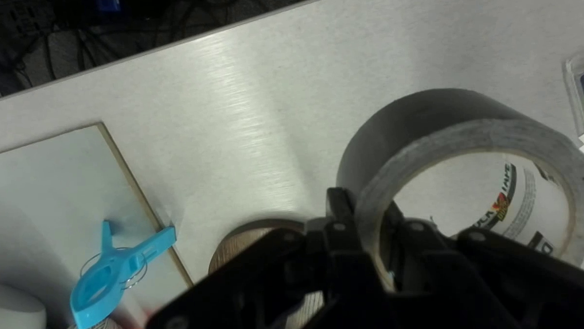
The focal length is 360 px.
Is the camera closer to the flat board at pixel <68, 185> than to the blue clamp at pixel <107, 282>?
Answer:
no
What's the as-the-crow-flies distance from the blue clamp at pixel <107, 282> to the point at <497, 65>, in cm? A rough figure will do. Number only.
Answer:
38
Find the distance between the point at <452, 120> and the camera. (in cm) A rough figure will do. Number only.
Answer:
12
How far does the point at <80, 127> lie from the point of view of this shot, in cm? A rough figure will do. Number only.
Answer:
35
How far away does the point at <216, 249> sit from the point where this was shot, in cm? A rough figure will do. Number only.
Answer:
38
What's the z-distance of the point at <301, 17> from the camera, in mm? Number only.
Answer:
274
